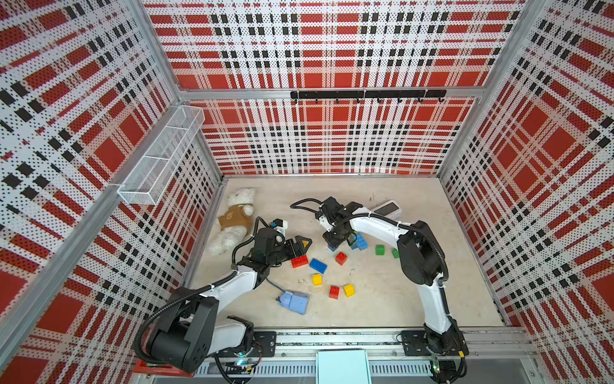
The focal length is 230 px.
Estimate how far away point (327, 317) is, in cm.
80.1
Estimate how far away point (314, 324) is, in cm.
79.5
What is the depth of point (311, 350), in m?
0.740
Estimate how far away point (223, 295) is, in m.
0.494
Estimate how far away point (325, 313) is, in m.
0.817
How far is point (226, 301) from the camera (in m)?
0.517
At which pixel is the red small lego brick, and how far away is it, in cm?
(341, 258), 90.2 cm
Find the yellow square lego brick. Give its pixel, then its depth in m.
(317, 278), 0.868 m
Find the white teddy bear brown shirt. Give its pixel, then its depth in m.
(234, 225), 0.934 m
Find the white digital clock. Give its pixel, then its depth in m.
(393, 211), 1.025 m
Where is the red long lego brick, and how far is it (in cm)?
(298, 261), 91.3 cm
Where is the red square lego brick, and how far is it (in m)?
(334, 291), 0.824 m
